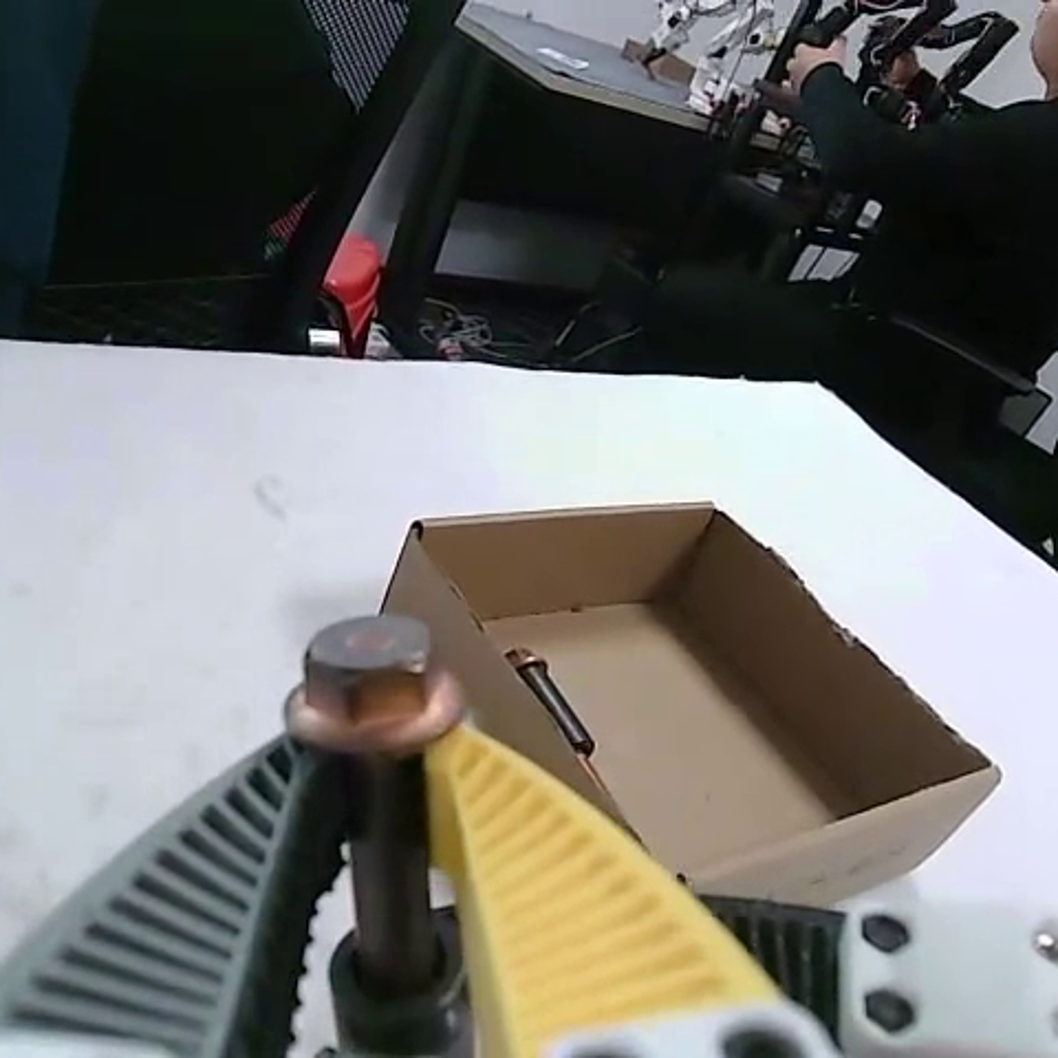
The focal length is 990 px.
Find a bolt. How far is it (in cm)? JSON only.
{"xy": [887, 1008], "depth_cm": 11.1}
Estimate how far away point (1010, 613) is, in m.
0.52
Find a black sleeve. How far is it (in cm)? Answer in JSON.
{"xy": [955, 164], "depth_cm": 140.6}
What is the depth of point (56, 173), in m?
0.46
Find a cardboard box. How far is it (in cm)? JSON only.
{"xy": [779, 770], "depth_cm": 36.0}
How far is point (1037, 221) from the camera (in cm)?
137.4
